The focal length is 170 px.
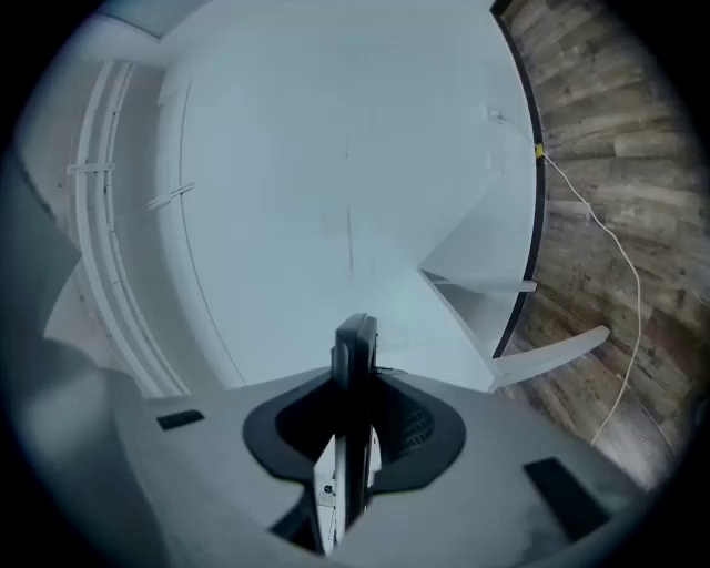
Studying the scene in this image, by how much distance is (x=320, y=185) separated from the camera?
732mm

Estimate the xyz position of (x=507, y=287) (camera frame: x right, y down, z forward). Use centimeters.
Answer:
(94.3, 3.3, 83.4)

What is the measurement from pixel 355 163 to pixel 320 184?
0.639ft

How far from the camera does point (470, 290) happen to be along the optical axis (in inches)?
33.88

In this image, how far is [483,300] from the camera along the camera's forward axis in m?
0.876

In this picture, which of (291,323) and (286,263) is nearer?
(286,263)

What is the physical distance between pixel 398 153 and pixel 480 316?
41.18 inches

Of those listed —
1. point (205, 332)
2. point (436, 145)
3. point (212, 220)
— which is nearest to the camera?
point (436, 145)

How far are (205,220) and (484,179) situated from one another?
5.327 ft

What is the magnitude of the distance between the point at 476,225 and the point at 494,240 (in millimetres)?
146

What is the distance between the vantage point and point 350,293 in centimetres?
92.6

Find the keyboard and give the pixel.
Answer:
(355, 367)

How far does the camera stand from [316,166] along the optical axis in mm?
698

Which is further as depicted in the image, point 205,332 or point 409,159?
point 205,332

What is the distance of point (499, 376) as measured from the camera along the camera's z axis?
23.3 centimetres

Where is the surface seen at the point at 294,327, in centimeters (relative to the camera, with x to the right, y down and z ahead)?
(-40.5, 29.9, 105.0)

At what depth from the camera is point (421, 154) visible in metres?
0.642

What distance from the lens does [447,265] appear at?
0.825 meters
